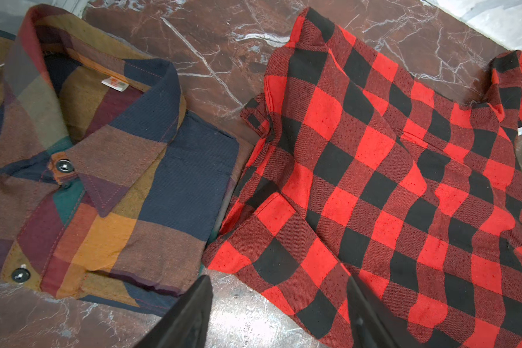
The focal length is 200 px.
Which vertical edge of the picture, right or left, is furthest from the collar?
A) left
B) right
B
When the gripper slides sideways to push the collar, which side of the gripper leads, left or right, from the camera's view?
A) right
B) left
B
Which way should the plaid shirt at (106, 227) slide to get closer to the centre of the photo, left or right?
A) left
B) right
B
